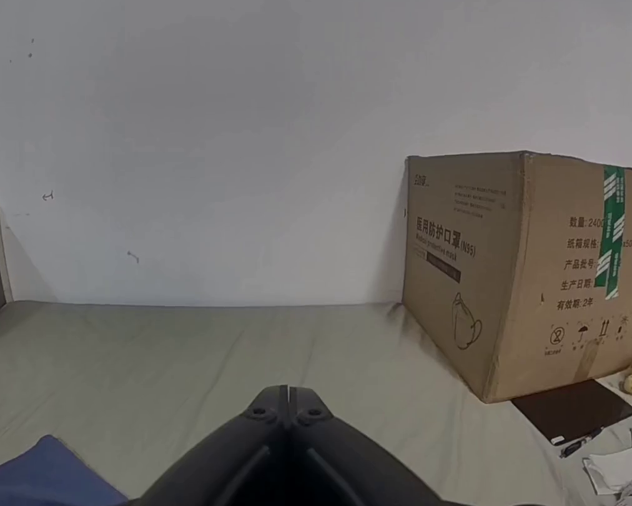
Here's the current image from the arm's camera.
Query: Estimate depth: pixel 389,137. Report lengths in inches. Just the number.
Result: 43.7
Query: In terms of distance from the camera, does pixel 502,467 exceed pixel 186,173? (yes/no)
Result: No
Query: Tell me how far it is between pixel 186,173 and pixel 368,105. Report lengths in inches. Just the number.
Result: 24.7
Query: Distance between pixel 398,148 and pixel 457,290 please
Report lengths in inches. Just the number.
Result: 21.0
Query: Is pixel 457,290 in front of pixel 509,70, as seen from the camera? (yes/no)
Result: Yes
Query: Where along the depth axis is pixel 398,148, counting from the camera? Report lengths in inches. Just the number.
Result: 44.2
